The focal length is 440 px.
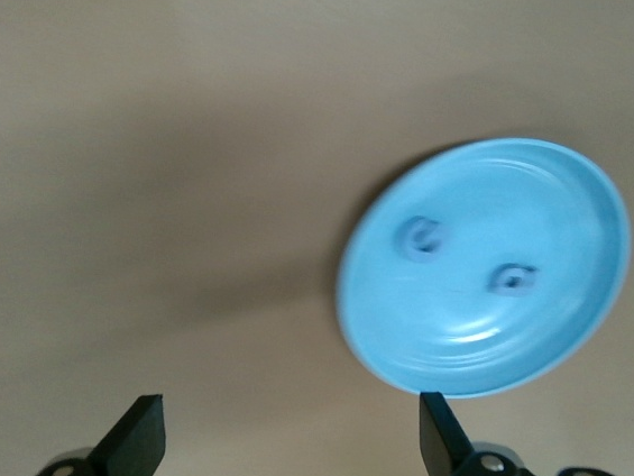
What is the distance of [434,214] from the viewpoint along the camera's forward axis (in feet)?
0.931

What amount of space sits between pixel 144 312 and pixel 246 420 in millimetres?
123

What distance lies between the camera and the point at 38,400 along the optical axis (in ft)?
1.041

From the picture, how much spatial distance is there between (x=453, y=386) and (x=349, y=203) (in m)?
0.167

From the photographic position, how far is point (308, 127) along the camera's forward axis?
260mm

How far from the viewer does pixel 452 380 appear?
330 millimetres

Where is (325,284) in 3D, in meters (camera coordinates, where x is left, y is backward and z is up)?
(-0.006, -0.303, -0.033)

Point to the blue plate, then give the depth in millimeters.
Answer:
(570, 342), 320 millimeters

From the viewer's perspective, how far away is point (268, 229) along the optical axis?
28.3cm

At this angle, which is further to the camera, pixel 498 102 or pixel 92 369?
pixel 92 369

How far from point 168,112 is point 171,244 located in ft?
0.270

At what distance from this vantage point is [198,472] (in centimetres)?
36.3

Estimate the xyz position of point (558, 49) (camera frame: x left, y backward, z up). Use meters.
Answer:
(-0.144, -0.257, 0.112)

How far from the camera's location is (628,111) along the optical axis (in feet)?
0.908

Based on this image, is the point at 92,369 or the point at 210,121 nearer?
the point at 210,121

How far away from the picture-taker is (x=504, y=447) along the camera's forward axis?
39.1 centimetres

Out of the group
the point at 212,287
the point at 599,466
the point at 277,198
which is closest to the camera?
the point at 277,198

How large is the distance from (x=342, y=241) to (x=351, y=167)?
0.051 meters
